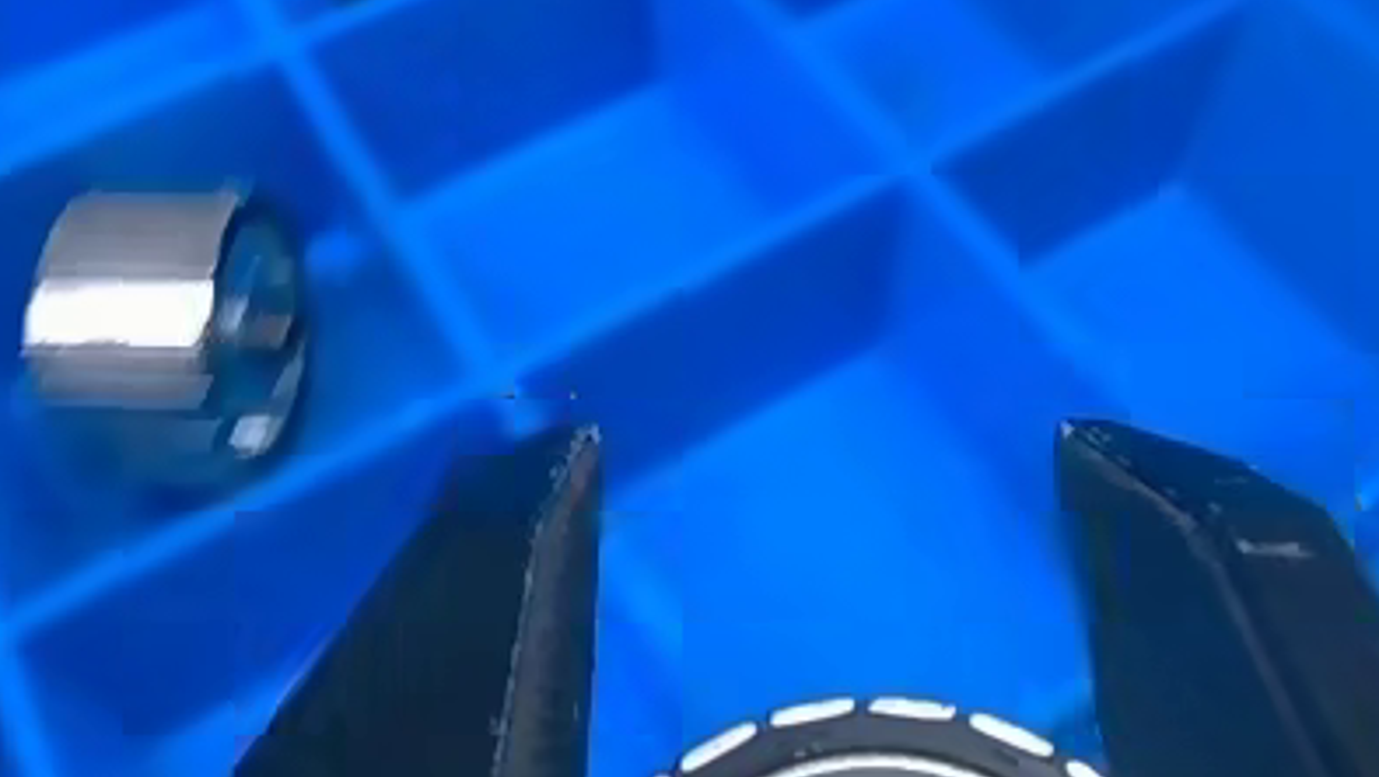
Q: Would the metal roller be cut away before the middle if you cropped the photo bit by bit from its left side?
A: yes
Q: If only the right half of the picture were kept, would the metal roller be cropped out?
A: yes
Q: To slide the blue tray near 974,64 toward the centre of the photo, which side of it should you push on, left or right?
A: right
